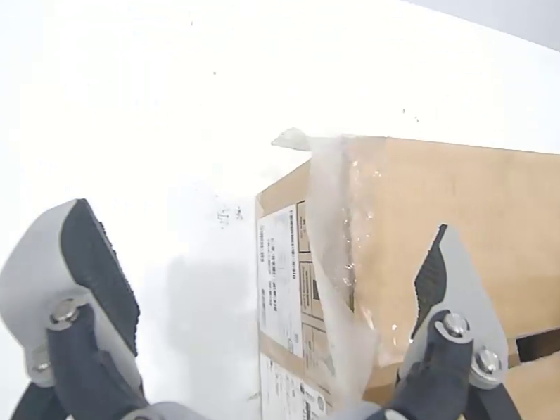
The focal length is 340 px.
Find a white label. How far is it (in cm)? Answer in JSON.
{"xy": [277, 230], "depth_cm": 25.7}
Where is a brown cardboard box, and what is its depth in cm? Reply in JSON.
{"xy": [540, 224], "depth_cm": 20.8}
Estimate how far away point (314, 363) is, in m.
0.196
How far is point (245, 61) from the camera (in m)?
0.339
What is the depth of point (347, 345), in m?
0.163
